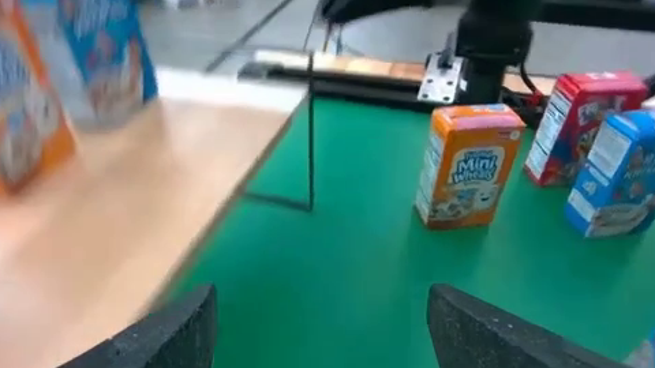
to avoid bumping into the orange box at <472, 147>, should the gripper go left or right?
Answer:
left
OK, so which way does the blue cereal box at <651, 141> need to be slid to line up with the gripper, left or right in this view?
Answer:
left
